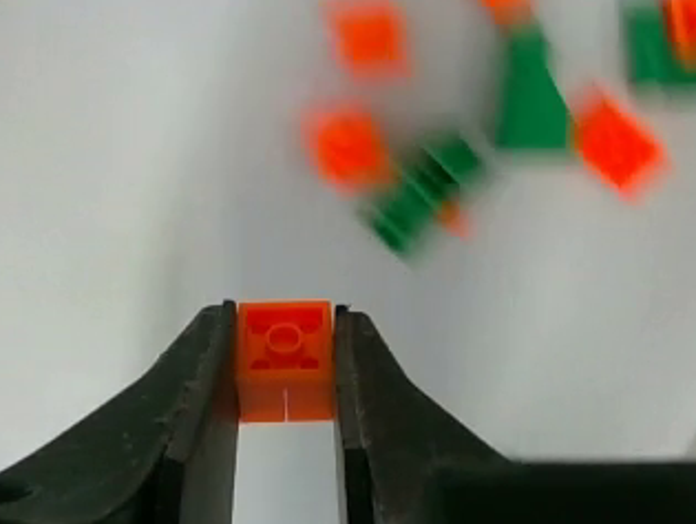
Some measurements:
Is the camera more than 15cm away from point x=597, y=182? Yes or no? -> yes
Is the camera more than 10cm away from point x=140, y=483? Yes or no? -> no
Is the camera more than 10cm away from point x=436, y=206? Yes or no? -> yes
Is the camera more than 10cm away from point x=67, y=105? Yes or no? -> yes
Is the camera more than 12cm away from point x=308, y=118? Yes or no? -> yes
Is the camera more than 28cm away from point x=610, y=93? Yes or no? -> no
